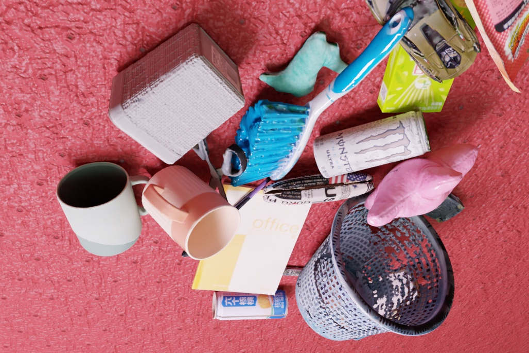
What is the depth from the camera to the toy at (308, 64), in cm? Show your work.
Edge pixels: (276, 90), (337, 44)
True size across the line of sight ~ 8.9 cm
Size in pixels = sqrt((337 - 276)**2 + (90 - 44)**2) = 76 px
Focal length ~ 470 px
Distance from the camera = focal length * true size / size in pixels = 470 * 8.9 / 76 = 55.0 cm
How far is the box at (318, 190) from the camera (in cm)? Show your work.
Edge pixels: (264, 193), (373, 184)
True size across the line of sight ~ 15.8 cm
Size in pixels = sqrt((373 - 264)**2 + (193 - 184)**2) = 109 px
Distance from the camera = focal length * true size / size in pixels = 470 * 15.8 / 109 = 68.1 cm
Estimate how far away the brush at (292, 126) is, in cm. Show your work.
Edge pixels: (405, 8), (259, 180)
True size across the line of sight ~ 26.0 cm
Size in pixels = sqrt((405 - 259)**2 + (180 - 8)**2) = 226 px
Distance from the camera = focal length * true size / size in pixels = 470 * 26.0 / 226 = 54.1 cm
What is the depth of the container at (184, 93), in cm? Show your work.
Edge pixels: (125, 133), (225, 53)
True size across the line of sight ~ 13.8 cm
Size in pixels = sqrt((225 - 125)**2 + (133 - 53)**2) = 128 px
Distance from the camera = focal length * true size / size in pixels = 470 * 13.8 / 128 = 50.7 cm
